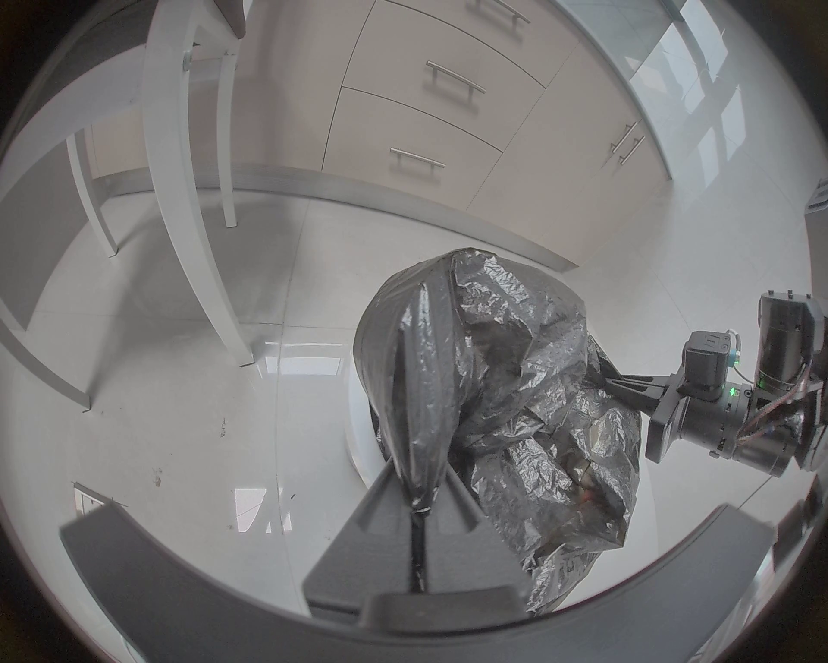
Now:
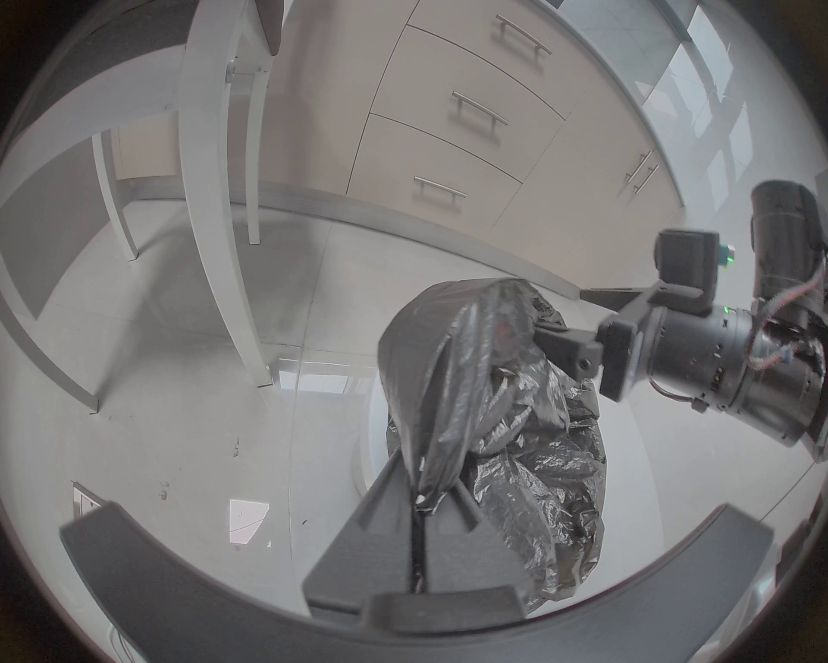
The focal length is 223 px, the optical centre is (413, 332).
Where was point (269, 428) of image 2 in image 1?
[254, 407]
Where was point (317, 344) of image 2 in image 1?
[298, 321]
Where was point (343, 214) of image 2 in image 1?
[320, 191]
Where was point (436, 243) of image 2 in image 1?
[417, 216]
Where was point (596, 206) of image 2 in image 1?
[580, 175]
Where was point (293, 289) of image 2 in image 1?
[272, 269]
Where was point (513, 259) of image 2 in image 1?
[497, 230]
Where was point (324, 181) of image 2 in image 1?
[298, 158]
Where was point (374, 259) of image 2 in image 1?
[353, 234]
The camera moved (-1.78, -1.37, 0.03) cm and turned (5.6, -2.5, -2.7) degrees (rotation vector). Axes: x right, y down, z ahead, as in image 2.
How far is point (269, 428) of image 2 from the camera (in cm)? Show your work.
Match in image 1: (254, 407)
Lens distortion: too large to triangulate
Estimated depth ≈ 27.9 cm
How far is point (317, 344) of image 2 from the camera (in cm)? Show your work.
Match in image 1: (298, 321)
Lens distortion: too large to triangulate
Estimated depth ≈ 39.2 cm
